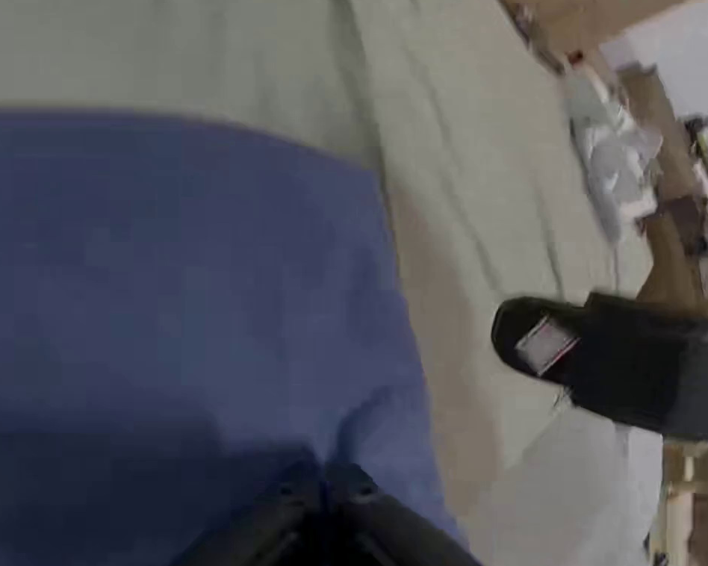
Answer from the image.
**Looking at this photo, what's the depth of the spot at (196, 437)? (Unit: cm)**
Approximately 11.0 centimetres.

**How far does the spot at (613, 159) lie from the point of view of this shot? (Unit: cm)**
Approximately 60.0 centimetres.

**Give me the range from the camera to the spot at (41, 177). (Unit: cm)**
Approximately 9.5 centimetres.

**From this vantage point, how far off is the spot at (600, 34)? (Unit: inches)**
Approximately 32.4 inches.

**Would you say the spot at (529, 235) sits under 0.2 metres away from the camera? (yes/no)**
No.

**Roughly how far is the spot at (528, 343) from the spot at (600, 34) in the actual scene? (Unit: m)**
Approximately 1.062 metres.

